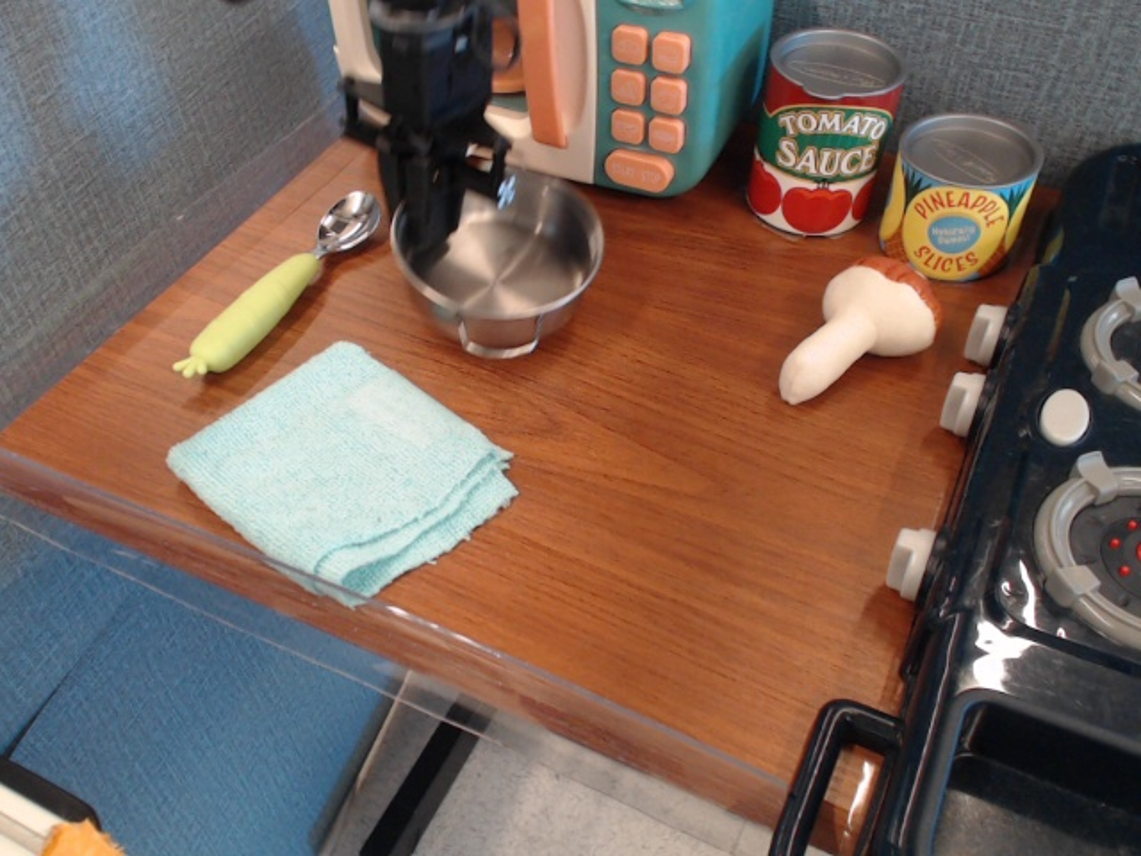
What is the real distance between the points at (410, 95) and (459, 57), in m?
0.027
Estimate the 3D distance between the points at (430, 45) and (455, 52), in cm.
1.7
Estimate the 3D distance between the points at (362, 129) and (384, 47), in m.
0.055
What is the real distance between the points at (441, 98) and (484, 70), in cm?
2.9
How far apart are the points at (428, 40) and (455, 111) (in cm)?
3.9
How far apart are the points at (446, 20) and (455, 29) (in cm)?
0.5
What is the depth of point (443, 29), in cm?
45.6
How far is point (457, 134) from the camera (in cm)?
47.7
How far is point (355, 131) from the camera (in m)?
0.524
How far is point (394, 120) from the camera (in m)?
0.490
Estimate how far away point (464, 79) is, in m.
0.487
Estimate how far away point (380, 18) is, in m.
0.458
